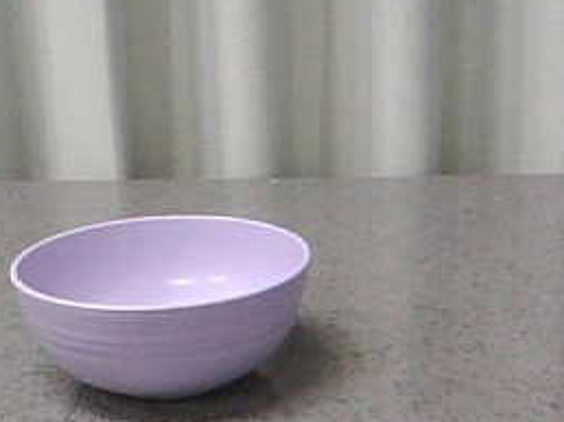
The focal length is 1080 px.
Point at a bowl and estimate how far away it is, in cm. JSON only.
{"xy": [184, 278], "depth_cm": 54.3}
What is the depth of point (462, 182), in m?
0.837
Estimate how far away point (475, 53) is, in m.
0.867
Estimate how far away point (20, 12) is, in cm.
87.7
